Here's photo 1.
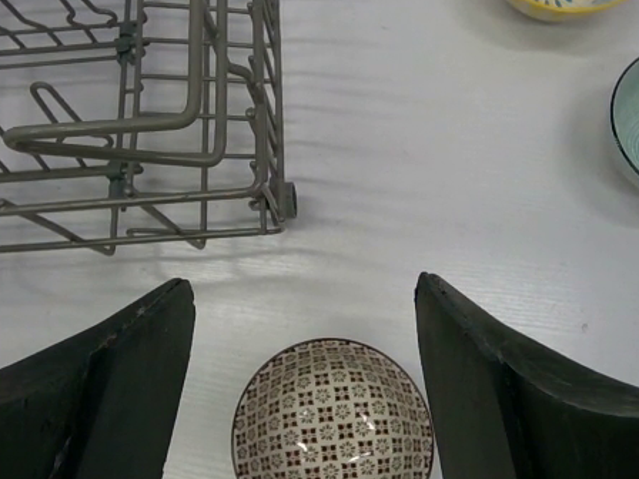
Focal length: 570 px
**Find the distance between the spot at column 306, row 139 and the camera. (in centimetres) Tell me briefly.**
Close to 43.0 cm.

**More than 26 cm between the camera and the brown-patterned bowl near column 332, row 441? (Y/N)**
Y

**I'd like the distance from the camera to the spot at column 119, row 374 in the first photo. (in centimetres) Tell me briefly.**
Looks like 9.5 cm.

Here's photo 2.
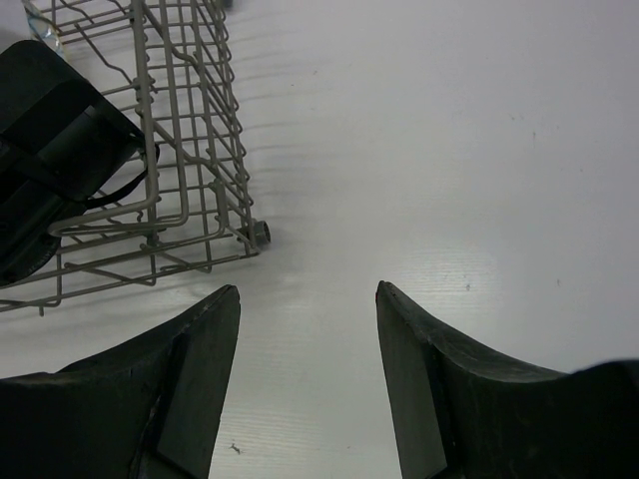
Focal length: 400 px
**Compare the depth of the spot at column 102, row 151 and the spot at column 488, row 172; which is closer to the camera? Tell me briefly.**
The spot at column 102, row 151 is nearer.

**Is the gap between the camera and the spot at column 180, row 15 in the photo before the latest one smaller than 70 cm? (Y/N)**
Y

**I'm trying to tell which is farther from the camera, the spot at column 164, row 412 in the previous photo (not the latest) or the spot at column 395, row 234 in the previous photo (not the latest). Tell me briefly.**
the spot at column 395, row 234 in the previous photo (not the latest)

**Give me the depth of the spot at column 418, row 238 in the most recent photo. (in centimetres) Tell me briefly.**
42.7 cm, roughly.

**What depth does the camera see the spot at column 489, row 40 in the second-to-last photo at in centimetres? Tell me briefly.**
It's 43.5 cm away.

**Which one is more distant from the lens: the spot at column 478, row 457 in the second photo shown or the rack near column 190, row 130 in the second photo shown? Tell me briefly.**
The rack near column 190, row 130 in the second photo shown is deeper.

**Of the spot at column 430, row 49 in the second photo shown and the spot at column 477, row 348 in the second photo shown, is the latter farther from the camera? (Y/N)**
N

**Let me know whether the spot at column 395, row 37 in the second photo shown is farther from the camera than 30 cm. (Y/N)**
Y

